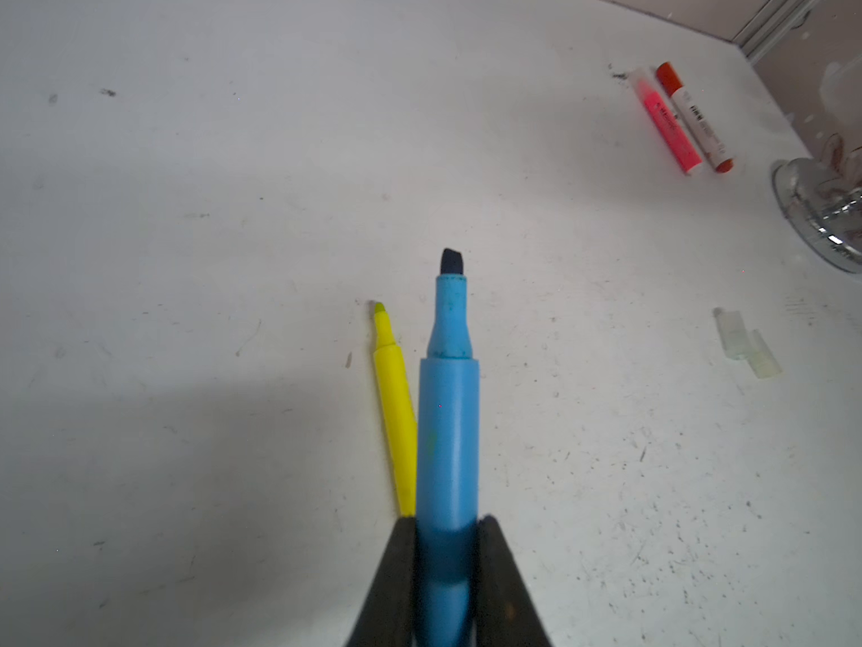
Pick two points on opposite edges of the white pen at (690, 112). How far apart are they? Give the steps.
True size ≈ 14.5 cm
Edge pixels: (660, 65), (728, 171)
Apparent size = √((728 − 660)² + (171 − 65)²) = 126 px
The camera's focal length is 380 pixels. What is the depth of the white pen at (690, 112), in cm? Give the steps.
Depth = focal length × true size / apparent size = 380 × 14.5 / 126 = 43.7 cm
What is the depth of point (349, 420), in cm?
18.7
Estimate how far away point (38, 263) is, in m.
0.168
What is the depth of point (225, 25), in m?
0.258
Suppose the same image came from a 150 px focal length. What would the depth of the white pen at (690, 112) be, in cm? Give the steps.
Depth = focal length × true size / apparent size = 150 × 14.5 / 126 = 17.3 cm
